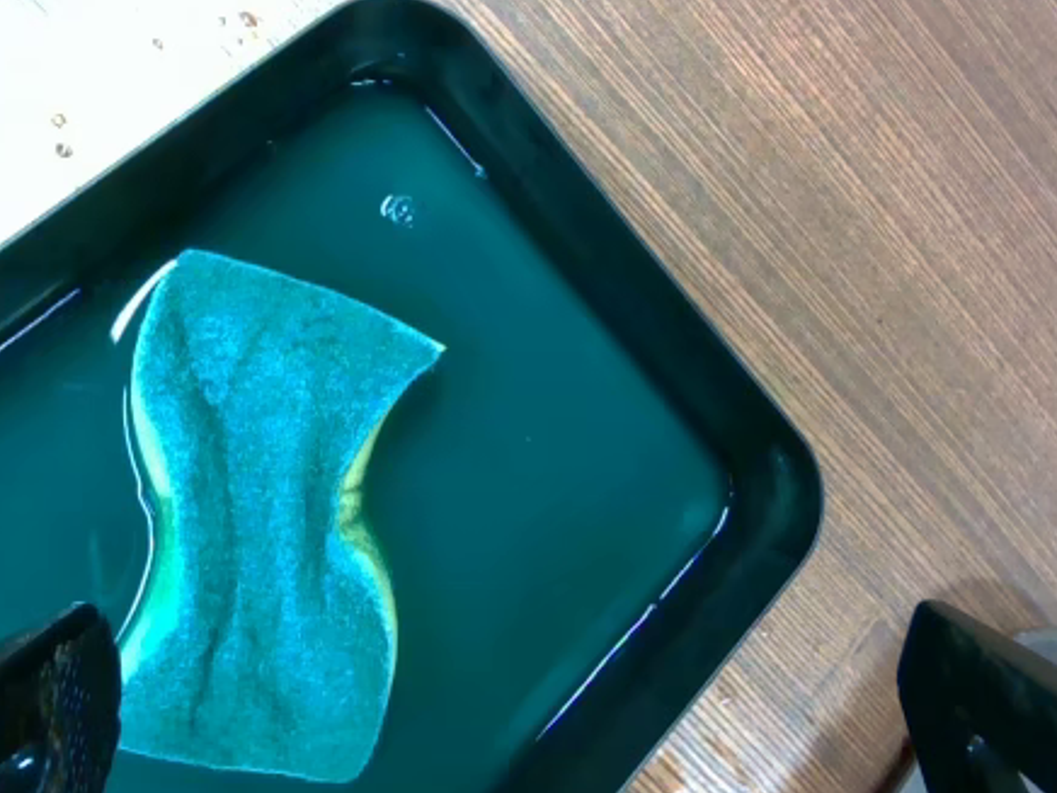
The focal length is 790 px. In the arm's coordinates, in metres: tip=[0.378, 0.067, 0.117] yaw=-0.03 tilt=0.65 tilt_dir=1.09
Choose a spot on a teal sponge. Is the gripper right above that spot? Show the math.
Teal sponge: pixel (258, 512)
Going straight down, the gripper lands at: (376, 558)
Gap right in the picture ≈ -0.027 m
Gap up in the picture ≈ 0.011 m
Picture right, in the arm's axes = (cos(yaw), sin(yaw)) = (cos(-0.03), sin(-0.03)) = (1.000, -0.030)
Picture up, in the arm's axes = (-sin(yaw), cos(yaw)) = (0.030, 1.000)
Move = gap right * picture right + gap up * picture up = -0.027 * (1.000, -0.030) + 0.011 * (0.030, 1.000) = (-0.027, 0.012) m
Goal = tip + move = (0.378, 0.067) + (-0.027, 0.012) = (0.351, 0.079) m
Length of the move = sqrt((-0.027)^2 + 0.012^2) = 0.030 m
Lined up (within 0.02 m)? 0.030 >= 0.02, so no
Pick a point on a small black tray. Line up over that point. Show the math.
Small black tray: pixel (706, 437)
Going straight down, the gripper lands at: (376, 558)
Gap right in the picture ≈ 0.104 m
Gap up in the picture ≈ 0.031 m
Picture right, in the arm's axes = (cos(yaw), sin(yaw)) = (cos(-0.03), sin(-0.03)) = (1.000, -0.030)
Picture up, in the arm's axes = (-sin(yaw), cos(yaw)) = (0.030, 1.000)
Move = gap right * picture right + gap up * picture up = 0.104 * (1.000, -0.030) + 0.031 * (0.030, 1.000) = (0.105, 0.028) m
Goal = tip + move = (0.378, 0.067) + (0.105, 0.028) = (0.483, 0.095) m
Length of the move = sqrt(0.105^2 + 0.028^2) = 0.109 m
Lined up already (within 0.02 m)? 0.109 >= 0.02, so no
